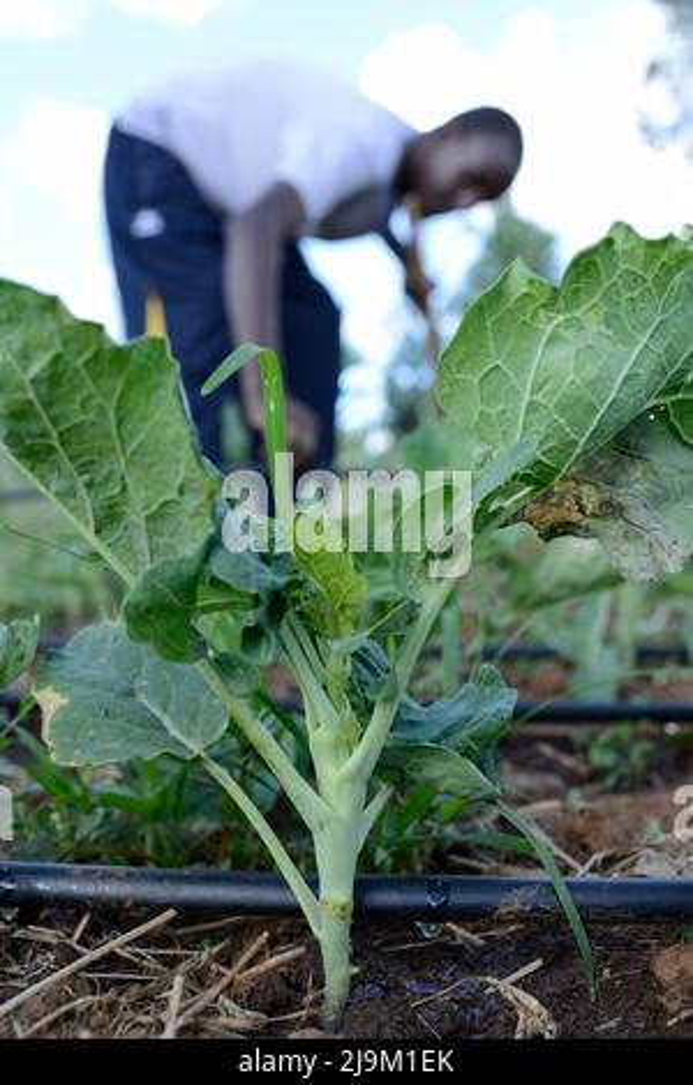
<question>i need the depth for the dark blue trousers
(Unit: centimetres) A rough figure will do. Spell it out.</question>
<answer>Three hundred eighty-two centimetres</answer>
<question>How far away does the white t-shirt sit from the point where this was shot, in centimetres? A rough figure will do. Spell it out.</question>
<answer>Three hundred sixty-three centimetres</answer>
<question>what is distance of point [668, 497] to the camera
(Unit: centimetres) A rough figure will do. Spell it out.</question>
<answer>One hundred seventy-five centimetres</answer>
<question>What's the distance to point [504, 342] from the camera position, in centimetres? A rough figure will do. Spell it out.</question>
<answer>One hundred sixty-eight centimetres</answer>
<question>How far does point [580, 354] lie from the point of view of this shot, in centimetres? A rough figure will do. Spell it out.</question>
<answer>One hundred sixty-eight centimetres</answer>
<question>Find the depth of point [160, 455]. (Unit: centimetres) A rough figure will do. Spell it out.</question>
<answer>One hundred sixty-five centimetres</answer>
